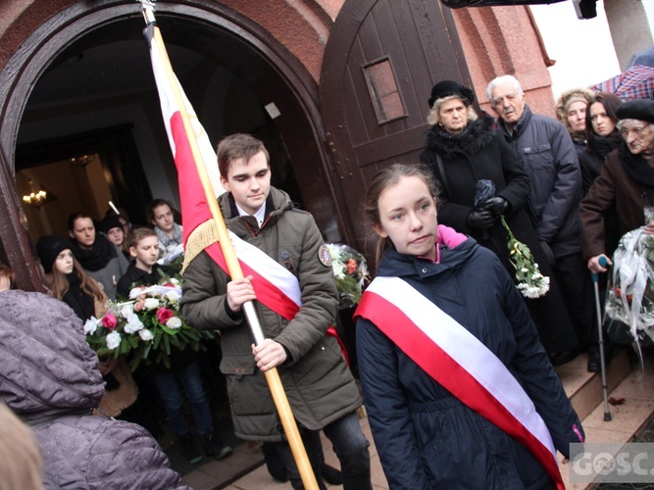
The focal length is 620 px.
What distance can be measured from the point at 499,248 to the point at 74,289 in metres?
2.94

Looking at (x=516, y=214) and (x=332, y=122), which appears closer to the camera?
(x=516, y=214)

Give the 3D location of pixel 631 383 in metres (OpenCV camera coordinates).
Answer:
(2.16, 0.98, 4.38)

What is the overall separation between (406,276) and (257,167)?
3.37 feet

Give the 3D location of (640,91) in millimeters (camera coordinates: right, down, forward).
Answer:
(2775, -1357, 5460)

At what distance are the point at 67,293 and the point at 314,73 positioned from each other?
262 cm

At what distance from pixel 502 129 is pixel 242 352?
261cm

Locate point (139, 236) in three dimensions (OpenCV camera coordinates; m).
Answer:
(-1.40, -0.06, 4.66)

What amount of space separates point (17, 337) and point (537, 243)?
317 centimetres

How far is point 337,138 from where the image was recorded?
512 centimetres

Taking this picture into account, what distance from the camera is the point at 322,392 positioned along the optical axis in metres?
2.81

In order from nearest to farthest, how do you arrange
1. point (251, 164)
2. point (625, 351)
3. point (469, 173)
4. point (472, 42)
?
point (251, 164) → point (469, 173) → point (625, 351) → point (472, 42)

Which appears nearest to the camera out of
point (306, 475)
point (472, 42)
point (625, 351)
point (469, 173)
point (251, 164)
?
point (306, 475)

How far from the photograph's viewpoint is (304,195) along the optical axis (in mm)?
5752

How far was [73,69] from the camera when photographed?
6759mm

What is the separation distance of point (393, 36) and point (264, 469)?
3350 mm

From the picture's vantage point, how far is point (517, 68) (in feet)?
19.4

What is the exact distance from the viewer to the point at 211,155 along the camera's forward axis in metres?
3.44

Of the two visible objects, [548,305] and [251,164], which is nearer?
[251,164]

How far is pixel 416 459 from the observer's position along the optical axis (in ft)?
6.40

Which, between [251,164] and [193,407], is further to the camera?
[193,407]

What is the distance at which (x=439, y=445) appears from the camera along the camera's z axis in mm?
1961

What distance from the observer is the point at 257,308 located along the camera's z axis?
2843 millimetres
